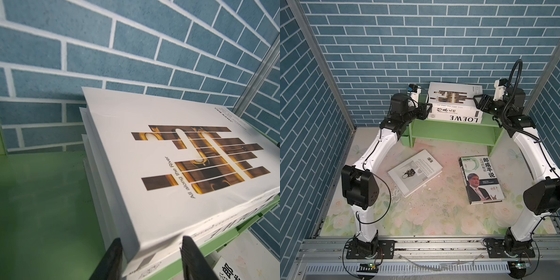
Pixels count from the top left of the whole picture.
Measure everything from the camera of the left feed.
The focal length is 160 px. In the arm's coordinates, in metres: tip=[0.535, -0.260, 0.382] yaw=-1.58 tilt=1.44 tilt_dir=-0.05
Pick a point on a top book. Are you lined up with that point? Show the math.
Top book: at (175, 157)
Where the gripper would land if it went straight down: (150, 244)
Gap right in the image ≈ 0.022 m
Gap up in the image ≈ 0.072 m
Image right, in the arm's axes = (cos(yaw), sin(yaw)) = (cos(-1.58), sin(-1.58)) = (-0.009, -1.000)
Image up, in the arm's axes = (-sin(yaw), cos(yaw)) = (1.000, -0.009)
Move = gap right × image right + gap up × image up = 0.022 × (-0.009, -1.000) + 0.072 × (1.000, -0.009) = (0.072, -0.023) m
Target = tip + move = (0.535, -0.260) + (0.072, -0.023) = (0.607, -0.283) m
Distance to move = √(0.072² + (-0.023)²) = 0.076 m
Lined up (within 0.02 m)? 0.076 ≥ 0.02, so no
